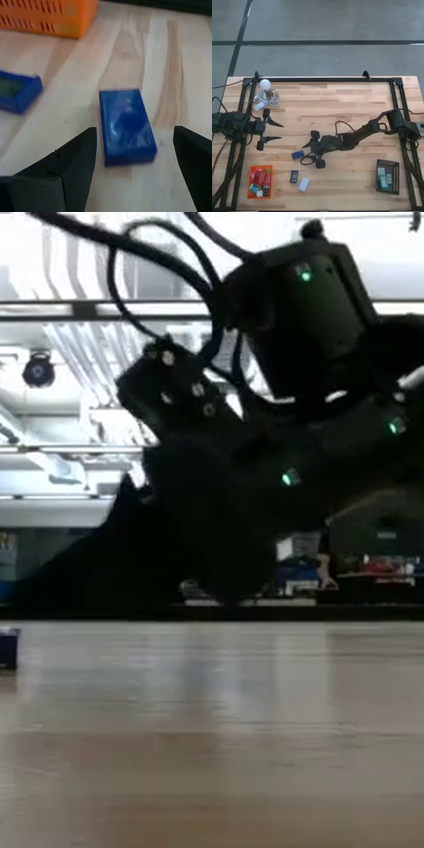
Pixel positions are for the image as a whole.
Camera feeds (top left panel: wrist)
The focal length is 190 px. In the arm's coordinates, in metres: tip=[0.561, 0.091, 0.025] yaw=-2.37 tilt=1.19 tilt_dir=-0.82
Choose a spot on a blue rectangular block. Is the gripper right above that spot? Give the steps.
Blue rectangular block: pixel (126, 125)
Going straight down, the gripper lands at: (136, 159)
Gap right in the picture: about -0.006 m
Gap up in the picture: about 0.023 m
Picture right, in the arm's axes = (cos(yaw), sin(yaw)) = (cos(-2.37), sin(-2.37)) = (-0.717, -0.697)
Picture up, in the arm's axes = (-sin(yaw), cos(yaw)) = (0.697, -0.717)
Move = gap right * picture right + gap up * picture up = -0.006 * (-0.717, -0.697) + 0.023 * (0.697, -0.717) = (0.020, -0.012) m
Goal = tip + move = (0.561, 0.091) + (0.020, -0.012) = (0.581, 0.079) m
Distance to move = sqrt(0.020^2 + (-0.012)^2) = 0.023 m
Lined up (within 0.02 m)? 0.023 >= 0.02, so no
